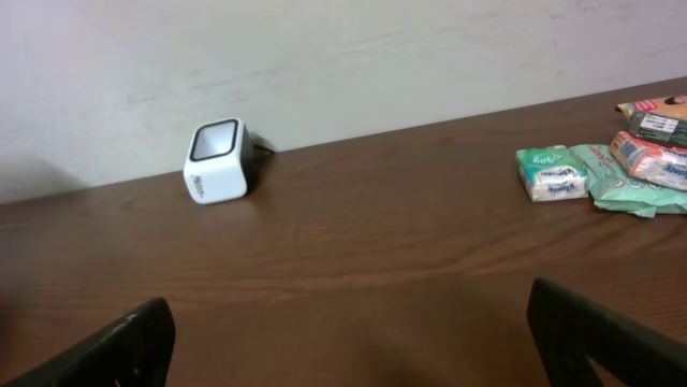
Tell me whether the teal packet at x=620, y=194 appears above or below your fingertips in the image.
above

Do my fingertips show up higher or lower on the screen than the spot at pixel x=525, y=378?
higher

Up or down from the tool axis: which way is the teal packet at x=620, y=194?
down

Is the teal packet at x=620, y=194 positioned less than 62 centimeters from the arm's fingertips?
yes

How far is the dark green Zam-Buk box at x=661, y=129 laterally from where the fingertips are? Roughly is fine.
right by 30 centimeters

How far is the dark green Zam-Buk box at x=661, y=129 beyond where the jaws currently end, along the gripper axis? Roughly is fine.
roughly 25 centimeters

